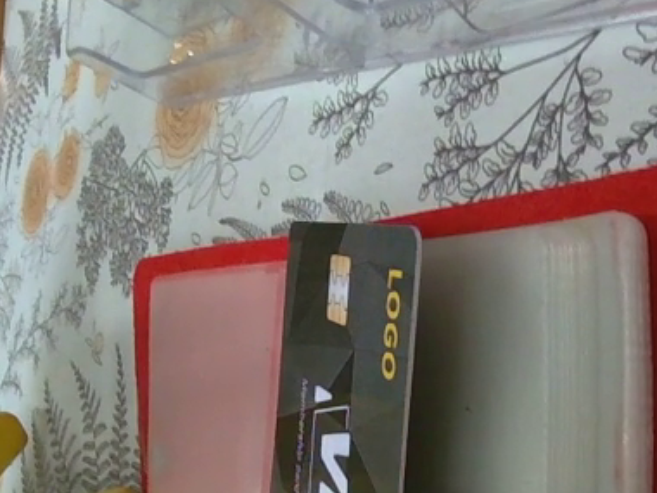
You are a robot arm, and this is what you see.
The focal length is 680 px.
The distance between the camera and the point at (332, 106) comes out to 150 mm.
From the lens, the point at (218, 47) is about 197 mm away.
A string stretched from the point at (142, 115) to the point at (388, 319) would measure 165 mm.
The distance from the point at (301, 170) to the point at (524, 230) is 71 mm.
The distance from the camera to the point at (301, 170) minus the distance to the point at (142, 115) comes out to -78 mm.
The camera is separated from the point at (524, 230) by 95 mm.
